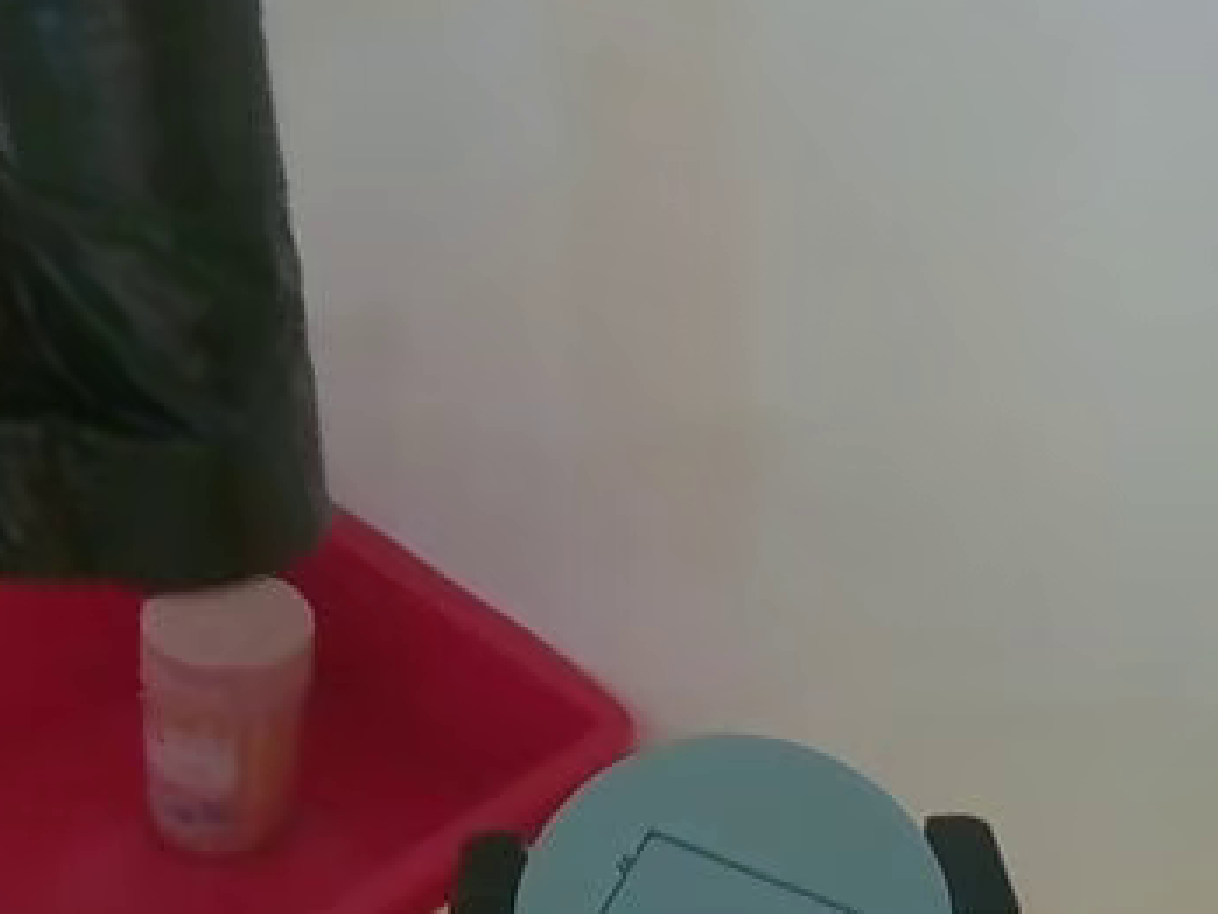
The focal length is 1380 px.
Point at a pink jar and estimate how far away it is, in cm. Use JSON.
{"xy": [222, 649], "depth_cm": 39.0}
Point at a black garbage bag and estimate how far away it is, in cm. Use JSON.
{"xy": [96, 274], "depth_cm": 21.7}
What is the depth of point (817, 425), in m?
0.38
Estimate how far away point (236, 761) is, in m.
0.40
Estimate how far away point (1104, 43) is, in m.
0.30
